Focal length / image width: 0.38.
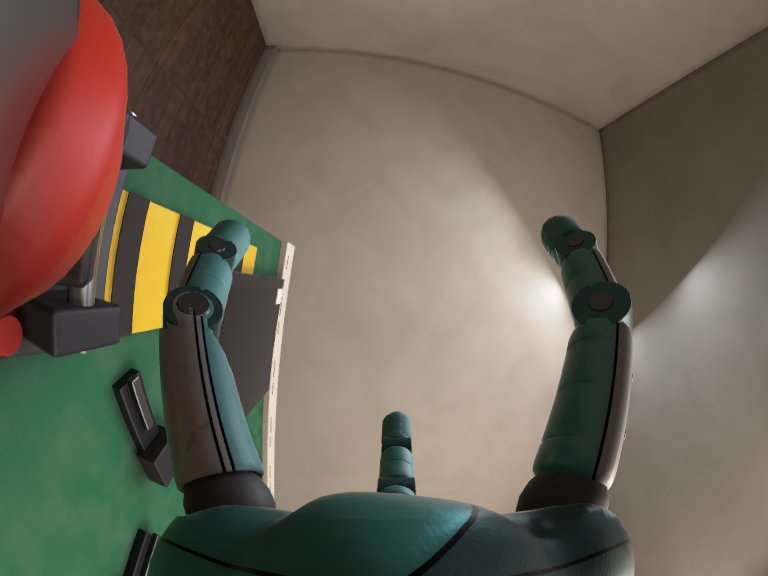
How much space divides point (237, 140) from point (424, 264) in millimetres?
1305

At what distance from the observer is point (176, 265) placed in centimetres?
25.7

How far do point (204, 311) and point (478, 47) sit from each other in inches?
79.74

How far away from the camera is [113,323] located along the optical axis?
0.350 feet

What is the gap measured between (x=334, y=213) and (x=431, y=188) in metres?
0.552

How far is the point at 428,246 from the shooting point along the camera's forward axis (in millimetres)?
1560

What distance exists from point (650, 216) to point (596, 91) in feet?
3.010

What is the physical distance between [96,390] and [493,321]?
1683mm

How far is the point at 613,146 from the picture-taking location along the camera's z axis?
1.562 m

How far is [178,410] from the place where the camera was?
0.048 metres

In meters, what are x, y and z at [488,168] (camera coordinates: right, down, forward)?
(0.628, -0.718, 1.598)

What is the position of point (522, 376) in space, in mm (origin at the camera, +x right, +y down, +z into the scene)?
(845, 540, 1610)

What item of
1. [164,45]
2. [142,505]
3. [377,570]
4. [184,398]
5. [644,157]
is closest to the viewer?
[377,570]

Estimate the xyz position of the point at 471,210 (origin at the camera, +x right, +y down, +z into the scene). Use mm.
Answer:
(496, -440, 1585)

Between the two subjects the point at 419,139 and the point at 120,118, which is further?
the point at 419,139

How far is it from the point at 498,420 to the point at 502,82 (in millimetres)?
2242

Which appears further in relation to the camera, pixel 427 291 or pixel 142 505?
pixel 427 291

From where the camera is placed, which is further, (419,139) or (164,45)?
(419,139)

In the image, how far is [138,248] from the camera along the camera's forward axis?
19.0 centimetres

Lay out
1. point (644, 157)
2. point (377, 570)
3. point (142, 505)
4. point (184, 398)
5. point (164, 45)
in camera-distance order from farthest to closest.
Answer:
point (644, 157) → point (164, 45) → point (142, 505) → point (184, 398) → point (377, 570)

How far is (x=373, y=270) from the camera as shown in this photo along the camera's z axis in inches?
60.36

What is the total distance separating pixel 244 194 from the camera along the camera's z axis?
1470 mm

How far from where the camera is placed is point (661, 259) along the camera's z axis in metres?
1.178
